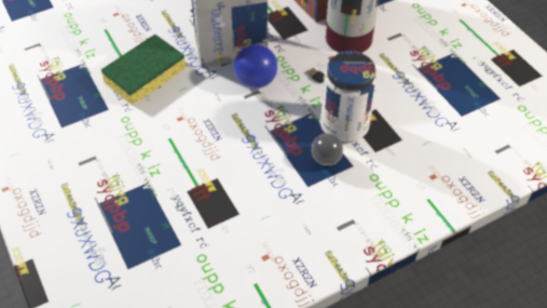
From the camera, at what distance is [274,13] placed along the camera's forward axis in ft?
4.024

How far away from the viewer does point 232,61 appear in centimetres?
115.1

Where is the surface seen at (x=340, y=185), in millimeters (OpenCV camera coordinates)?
(91, 42, 1014)

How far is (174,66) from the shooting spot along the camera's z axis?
3.674ft

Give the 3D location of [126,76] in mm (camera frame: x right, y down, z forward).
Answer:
(-219, -116, 1096)

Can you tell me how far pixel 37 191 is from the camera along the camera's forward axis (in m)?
1.003

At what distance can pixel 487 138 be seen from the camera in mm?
1066

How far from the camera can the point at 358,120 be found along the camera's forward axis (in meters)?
1.020

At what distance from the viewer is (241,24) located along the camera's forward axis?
1095mm

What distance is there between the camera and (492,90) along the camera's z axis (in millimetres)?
1124

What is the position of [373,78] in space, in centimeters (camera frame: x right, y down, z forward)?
(13.3, -10.0, 98.0)

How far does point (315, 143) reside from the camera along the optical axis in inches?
39.87

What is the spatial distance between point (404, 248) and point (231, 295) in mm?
228
